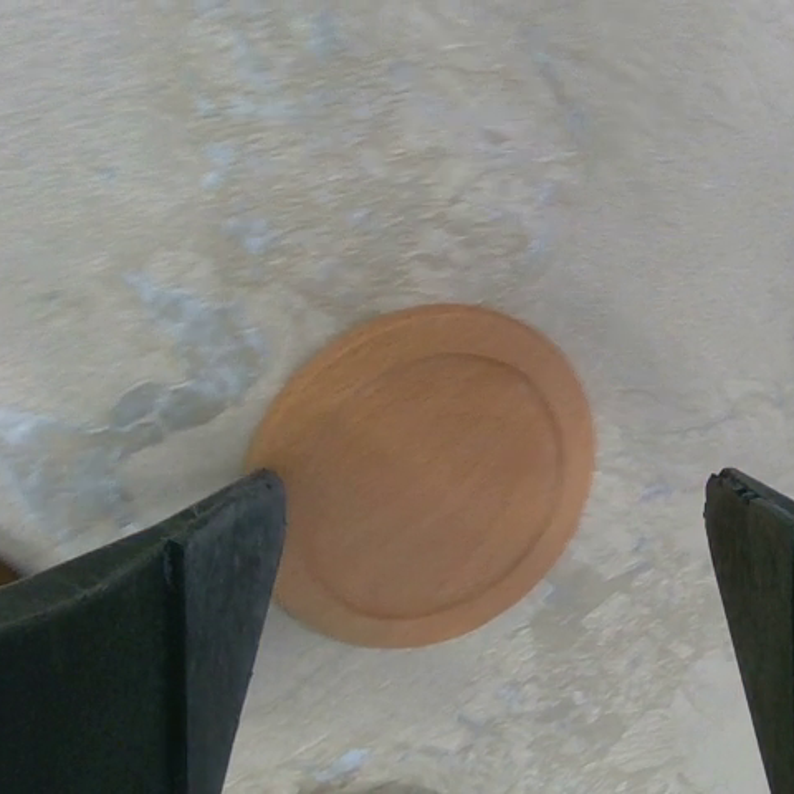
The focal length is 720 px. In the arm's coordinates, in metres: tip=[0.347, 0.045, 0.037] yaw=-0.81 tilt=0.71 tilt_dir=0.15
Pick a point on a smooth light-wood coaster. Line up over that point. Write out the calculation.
Smooth light-wood coaster: pixel (427, 434)
Spot straight below the gripper: (445, 439)
Gap right in the image ≈ -0.004 m
Gap up in the image ≈ 0.002 m
Image right, in the arm's axes = (cos(yaw), sin(yaw)) = (cos(-0.81), sin(-0.81)) = (0.689, -0.724)
Image up, in the arm's axes = (-sin(yaw), cos(yaw)) = (0.724, 0.689)
Move = gap right × image right + gap up × image up = -0.004 × (0.689, -0.724) + 0.002 × (0.724, 0.689) = (-0.001, 0.004) m
Goal = tip + move = (0.347, 0.045) + (-0.001, 0.004) = (0.346, 0.049) m
Distance to move = √((-0.001)² + 0.004²) = 0.004 m
Lined up to begin with (within 0.02 m)? 0.004 < 0.02, so yes
